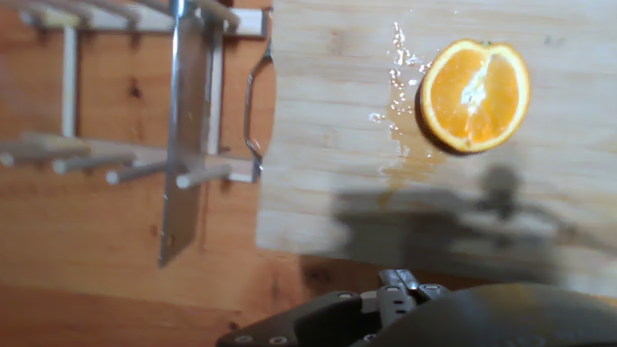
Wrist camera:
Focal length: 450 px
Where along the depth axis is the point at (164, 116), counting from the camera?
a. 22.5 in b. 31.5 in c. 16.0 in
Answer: c.
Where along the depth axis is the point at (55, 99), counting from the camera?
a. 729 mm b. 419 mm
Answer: b.
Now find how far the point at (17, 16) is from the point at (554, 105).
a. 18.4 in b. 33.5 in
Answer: a.
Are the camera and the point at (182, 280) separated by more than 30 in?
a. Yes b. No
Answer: b.
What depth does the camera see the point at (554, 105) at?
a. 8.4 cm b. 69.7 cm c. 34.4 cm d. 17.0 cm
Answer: c.
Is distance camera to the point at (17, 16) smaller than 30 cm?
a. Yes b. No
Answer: b.
